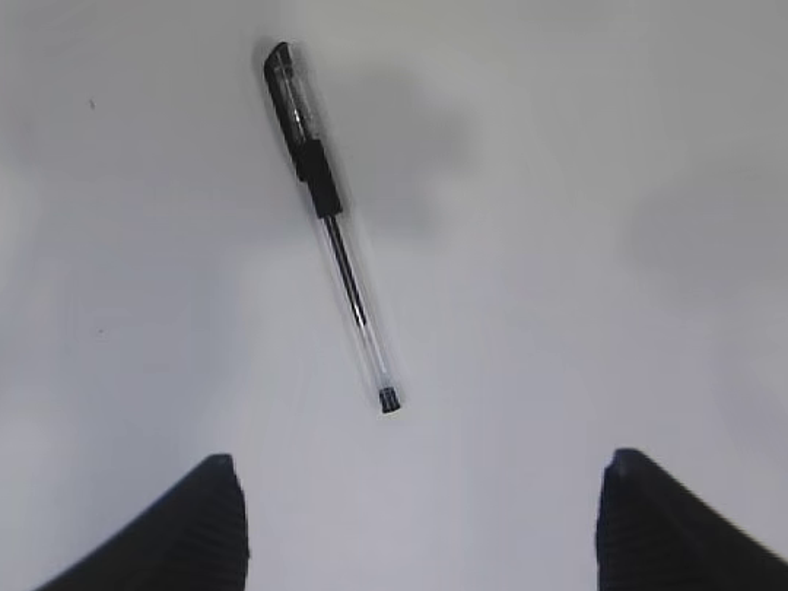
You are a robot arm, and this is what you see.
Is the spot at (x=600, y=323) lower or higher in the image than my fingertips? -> higher
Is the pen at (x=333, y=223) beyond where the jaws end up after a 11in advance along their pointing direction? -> no
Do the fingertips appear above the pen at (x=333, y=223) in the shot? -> no
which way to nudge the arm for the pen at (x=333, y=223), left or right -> left
